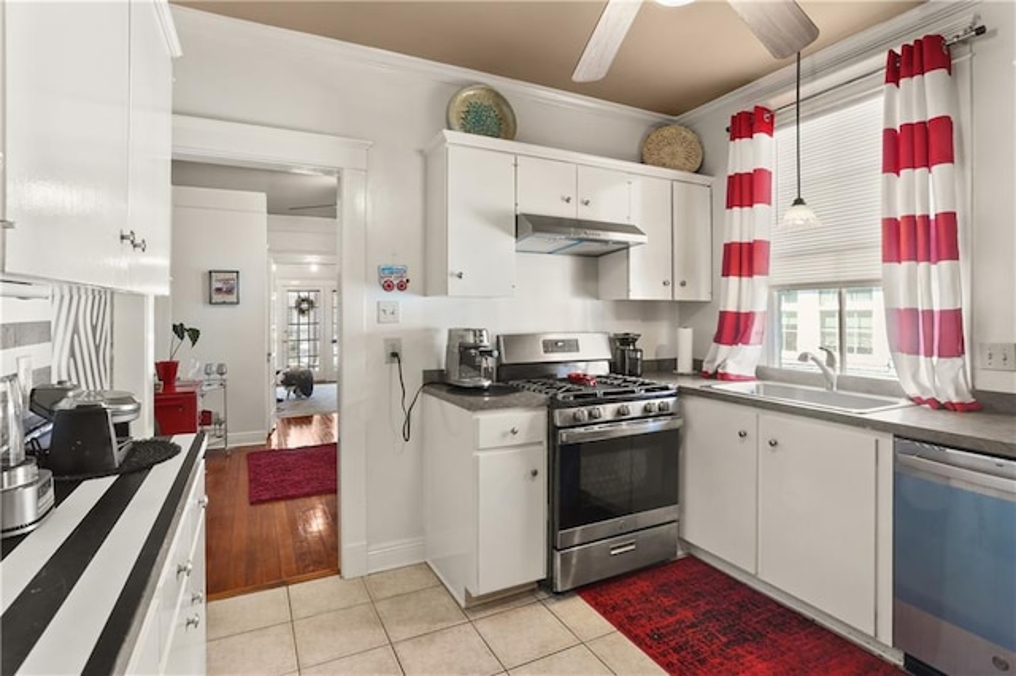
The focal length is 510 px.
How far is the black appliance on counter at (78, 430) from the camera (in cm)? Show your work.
Endpoints: (29, 407), (141, 407)
Actual size ≈ 28.4 cm
Apparent size = 141 - 29 = 112 px
Depth = focal length · actual size / apparent size = 510 · 28.4 / 112 = 129.3 cm
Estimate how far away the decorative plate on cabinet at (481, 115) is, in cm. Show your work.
Endpoints: (446, 117), (516, 117)
Actual size ≈ 37.7 cm
Apparent size = 516 - 446 = 70 px
Depth = focal length · actual size / apparent size = 510 · 37.7 / 70 = 274.7 cm
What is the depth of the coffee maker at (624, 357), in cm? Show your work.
Endpoints: (626, 332), (626, 376)
Actual size ≈ 27.3 cm
Apparent size = 376 - 332 = 44 px
Depth = focal length · actual size / apparent size = 510 · 27.3 / 44 = 316.4 cm
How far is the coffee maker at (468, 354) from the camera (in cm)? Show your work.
Endpoints: (471, 328), (471, 388)
Actual size ≈ 30.6 cm
Apparent size = 388 - 328 = 60 px
Depth = focal length · actual size / apparent size = 510 · 30.6 / 60 = 260.1 cm
